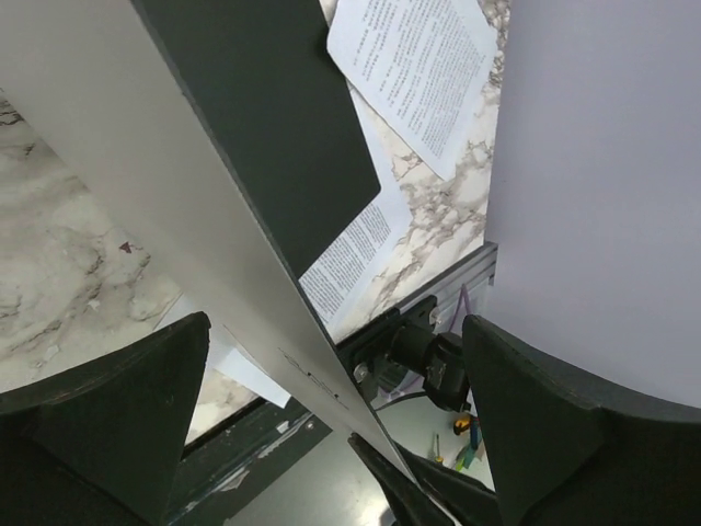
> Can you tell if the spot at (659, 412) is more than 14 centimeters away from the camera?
No
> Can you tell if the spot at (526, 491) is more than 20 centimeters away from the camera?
No
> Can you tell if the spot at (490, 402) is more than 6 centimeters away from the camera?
Yes
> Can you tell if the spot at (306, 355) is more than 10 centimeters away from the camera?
Yes
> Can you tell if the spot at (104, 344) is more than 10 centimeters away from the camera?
Yes
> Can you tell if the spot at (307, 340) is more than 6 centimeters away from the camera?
Yes
